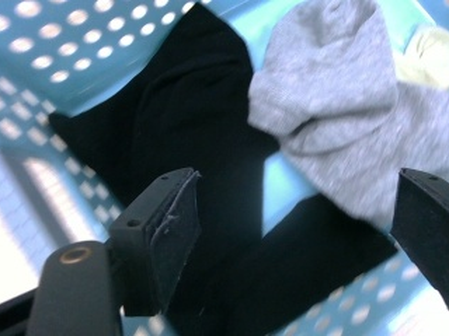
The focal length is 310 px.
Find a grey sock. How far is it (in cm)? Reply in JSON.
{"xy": [359, 125], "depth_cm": 17.7}
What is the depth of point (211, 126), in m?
0.190
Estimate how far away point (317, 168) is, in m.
0.188
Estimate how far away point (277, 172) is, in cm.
20.5
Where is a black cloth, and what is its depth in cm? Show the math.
Pixel: (169, 126)
Edges: (131, 78), (301, 312)
Span in pixels = √((301 − 131)² + (312 − 78)²) = 289 px
Real span ≈ 17.1 cm
Depth = focal length × real span / span in pixels = 310 × 17.1 / 289 = 18.3 cm
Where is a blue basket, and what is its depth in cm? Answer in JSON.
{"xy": [59, 51], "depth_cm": 16.5}
